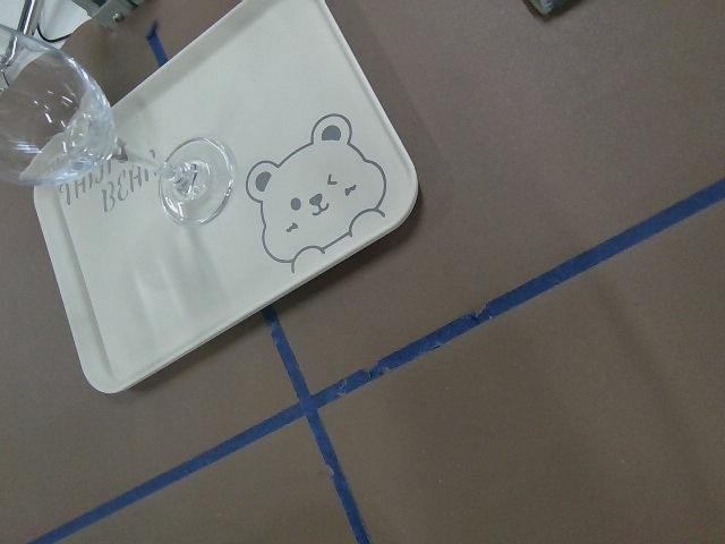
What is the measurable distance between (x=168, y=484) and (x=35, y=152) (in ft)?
0.824

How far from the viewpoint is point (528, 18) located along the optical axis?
0.334 m

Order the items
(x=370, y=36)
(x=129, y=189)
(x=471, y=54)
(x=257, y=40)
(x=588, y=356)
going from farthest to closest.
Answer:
(x=129, y=189) → (x=257, y=40) → (x=370, y=36) → (x=471, y=54) → (x=588, y=356)

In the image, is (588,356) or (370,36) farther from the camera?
(370,36)

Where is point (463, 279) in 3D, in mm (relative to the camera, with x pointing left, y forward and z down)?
(-63, 330, 6)

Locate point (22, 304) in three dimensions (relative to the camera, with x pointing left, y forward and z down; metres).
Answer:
(0.310, 0.474, 0.031)

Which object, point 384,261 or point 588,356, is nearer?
point 588,356

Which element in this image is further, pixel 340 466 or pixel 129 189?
pixel 129 189

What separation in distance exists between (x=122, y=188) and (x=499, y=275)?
32.1 cm

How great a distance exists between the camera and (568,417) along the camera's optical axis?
11.78 inches

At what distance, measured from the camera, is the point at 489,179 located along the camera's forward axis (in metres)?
0.332

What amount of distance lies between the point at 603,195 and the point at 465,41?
0.137 meters

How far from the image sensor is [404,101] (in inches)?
14.14

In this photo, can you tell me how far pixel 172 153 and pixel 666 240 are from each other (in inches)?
14.19

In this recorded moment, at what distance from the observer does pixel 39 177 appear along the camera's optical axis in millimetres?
302

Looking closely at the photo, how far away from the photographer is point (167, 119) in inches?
17.10

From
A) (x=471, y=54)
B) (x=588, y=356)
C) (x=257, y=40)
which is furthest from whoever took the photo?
(x=257, y=40)

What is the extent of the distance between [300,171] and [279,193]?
23 millimetres

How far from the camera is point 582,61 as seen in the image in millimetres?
319

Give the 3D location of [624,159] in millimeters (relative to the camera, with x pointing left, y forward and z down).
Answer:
(-151, 304, -65)

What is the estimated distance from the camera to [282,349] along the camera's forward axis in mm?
371

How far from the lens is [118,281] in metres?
0.434

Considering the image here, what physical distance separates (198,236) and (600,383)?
11.80 inches
